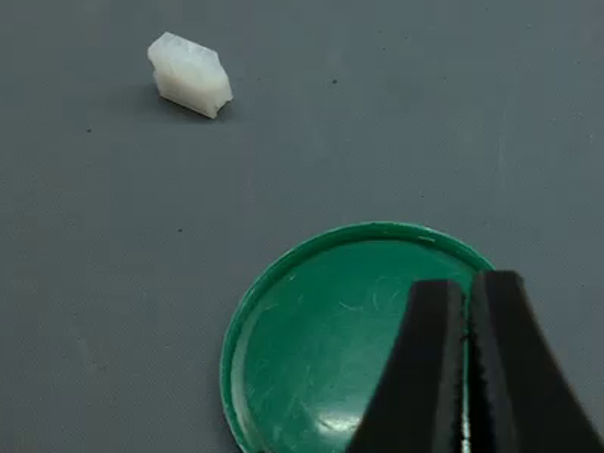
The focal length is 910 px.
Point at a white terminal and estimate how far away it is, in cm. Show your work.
Location: (190, 76)
Opposite edges: (148, 56), (231, 92)
Apparent size = √((231 − 148)² + (92 − 56)²) = 90 px
Physical size ≈ 3.2 cm
Distance = focal length × physical size / apparent size = 910 × 3.2 / 90 = 32.4 cm
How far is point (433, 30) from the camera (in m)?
0.356
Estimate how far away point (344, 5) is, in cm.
36.6
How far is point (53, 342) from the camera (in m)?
0.270
